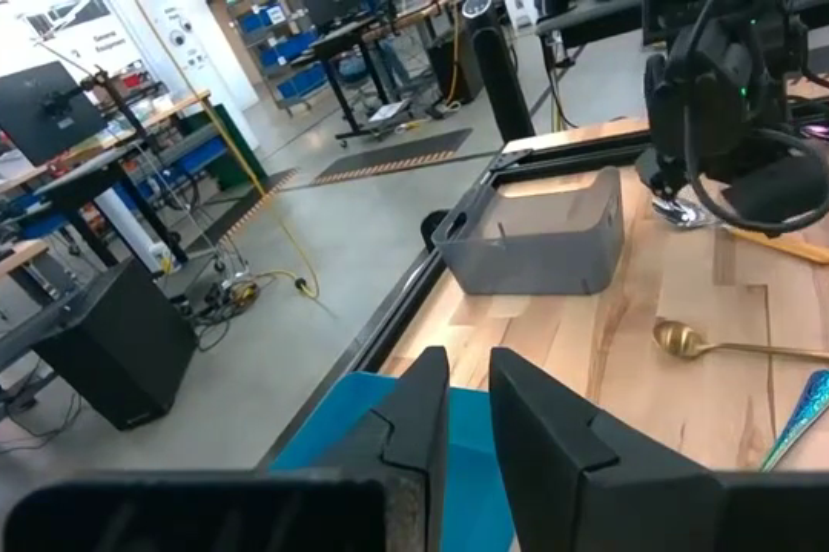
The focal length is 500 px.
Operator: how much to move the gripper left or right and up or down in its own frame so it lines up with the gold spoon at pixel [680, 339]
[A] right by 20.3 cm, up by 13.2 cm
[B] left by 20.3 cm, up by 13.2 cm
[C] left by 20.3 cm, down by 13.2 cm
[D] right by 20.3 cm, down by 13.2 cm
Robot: D
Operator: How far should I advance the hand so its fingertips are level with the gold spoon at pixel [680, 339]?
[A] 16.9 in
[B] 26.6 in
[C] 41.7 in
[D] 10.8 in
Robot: D
